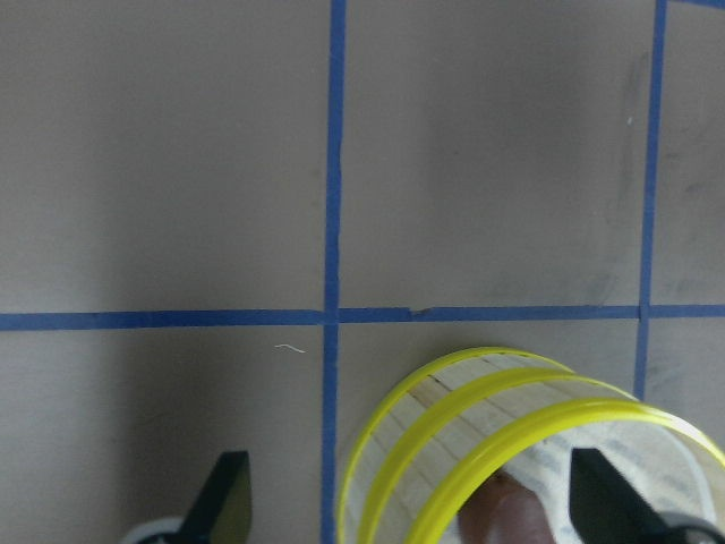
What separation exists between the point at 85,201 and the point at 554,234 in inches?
12.17

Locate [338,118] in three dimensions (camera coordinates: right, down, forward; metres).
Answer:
(-0.019, -0.098, 0.335)

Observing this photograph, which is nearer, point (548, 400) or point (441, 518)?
point (441, 518)

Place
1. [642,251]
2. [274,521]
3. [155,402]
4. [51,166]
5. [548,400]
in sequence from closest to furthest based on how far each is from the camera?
[548,400], [51,166], [155,402], [274,521], [642,251]

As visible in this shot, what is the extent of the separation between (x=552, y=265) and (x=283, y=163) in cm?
20.4

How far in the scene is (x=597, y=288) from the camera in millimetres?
392

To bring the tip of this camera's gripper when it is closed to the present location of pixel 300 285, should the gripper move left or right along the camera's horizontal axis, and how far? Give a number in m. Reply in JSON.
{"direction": "left", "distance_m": 0.055}

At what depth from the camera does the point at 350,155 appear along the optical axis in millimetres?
339

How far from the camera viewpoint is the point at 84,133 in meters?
0.300

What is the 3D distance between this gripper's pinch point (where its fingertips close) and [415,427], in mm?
145

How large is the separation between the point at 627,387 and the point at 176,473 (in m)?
0.332

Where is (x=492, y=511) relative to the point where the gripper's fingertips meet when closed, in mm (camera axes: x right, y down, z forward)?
(48, 58, 93)

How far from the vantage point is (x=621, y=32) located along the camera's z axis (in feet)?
1.249

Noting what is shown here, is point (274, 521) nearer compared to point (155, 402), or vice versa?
point (155, 402)

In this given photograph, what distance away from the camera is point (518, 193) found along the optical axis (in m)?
0.370

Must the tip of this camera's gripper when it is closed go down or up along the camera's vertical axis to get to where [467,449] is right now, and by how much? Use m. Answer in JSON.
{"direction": "down", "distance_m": 0.029}

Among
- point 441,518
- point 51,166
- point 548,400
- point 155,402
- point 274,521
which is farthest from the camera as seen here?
point 274,521

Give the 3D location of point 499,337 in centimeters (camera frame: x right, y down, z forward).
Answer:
(9.4, 4.7, 37.5)

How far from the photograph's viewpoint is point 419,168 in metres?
0.351

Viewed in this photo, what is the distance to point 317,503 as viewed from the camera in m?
0.351

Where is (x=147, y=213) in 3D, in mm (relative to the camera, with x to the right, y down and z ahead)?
(-131, -34, 312)

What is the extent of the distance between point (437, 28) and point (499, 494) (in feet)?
0.936

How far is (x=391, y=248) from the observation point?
1.151 ft

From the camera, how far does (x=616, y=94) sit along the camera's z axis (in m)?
0.384

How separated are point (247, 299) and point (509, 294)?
18.2cm

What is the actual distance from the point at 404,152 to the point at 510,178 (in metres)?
0.079
